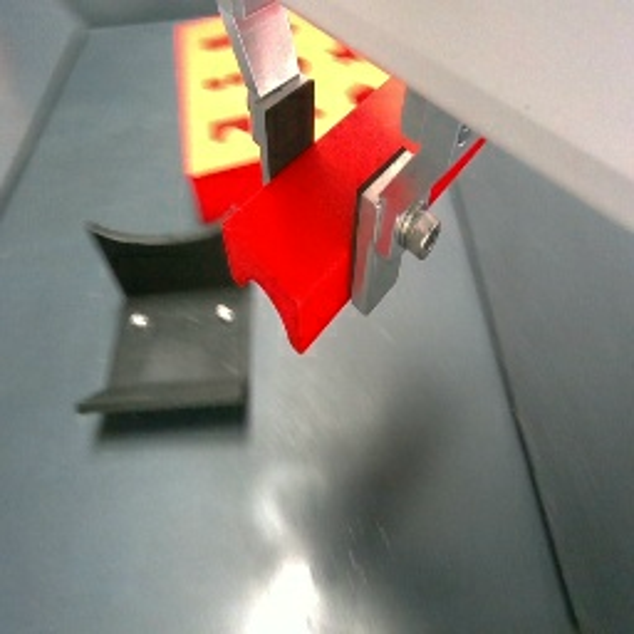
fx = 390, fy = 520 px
Given point (169, 90) and point (82, 370), return the one closer to the camera.
Point (82, 370).
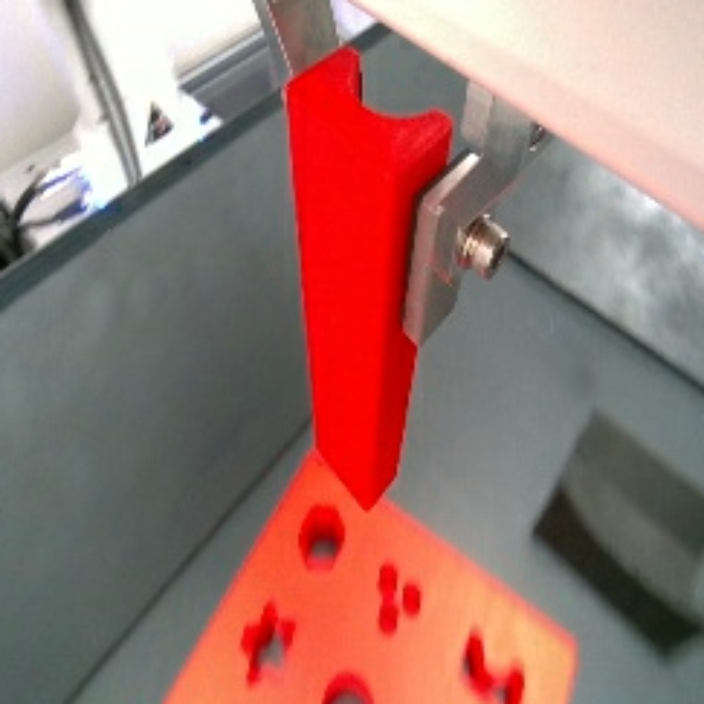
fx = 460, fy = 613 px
Given point (265, 670) and point (601, 433), return the one closer to the camera.
Point (265, 670).
